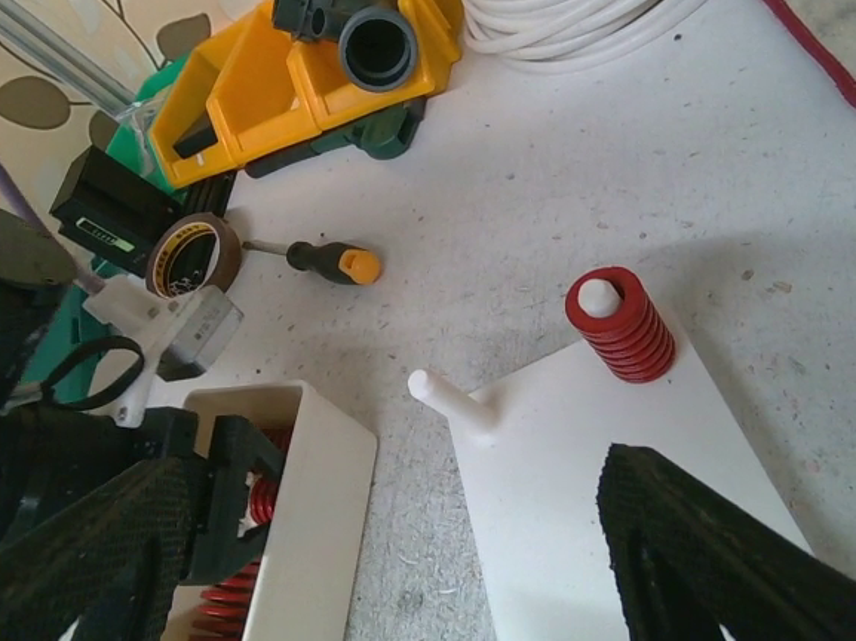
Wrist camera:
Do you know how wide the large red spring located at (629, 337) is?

29 millimetres

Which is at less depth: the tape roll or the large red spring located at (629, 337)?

the large red spring

